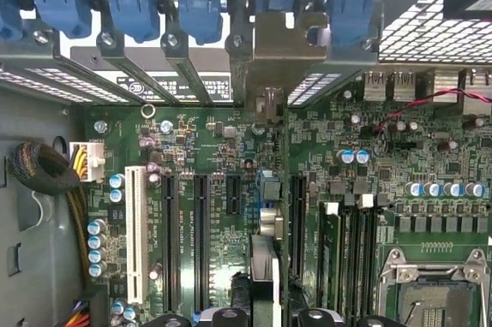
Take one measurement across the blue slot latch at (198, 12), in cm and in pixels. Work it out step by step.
Actual size ≈ 1.2 cm
Opposite edges: (178, 12), (220, 12)
Size in pixels = 220 − 178 = 42 px
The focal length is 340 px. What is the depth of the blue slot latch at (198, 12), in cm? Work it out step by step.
Distance = focal length × actual size ÷ size in pixels = 340 × 1.2 ÷ 42 = 9.7 cm
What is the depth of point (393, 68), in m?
0.188
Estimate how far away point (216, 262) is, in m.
0.221
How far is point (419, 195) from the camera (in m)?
0.220
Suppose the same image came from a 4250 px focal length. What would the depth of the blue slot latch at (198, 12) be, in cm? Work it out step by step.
Distance = focal length × actual size ÷ size in pixels = 4250 × 1.2 ÷ 42 = 121.4 cm
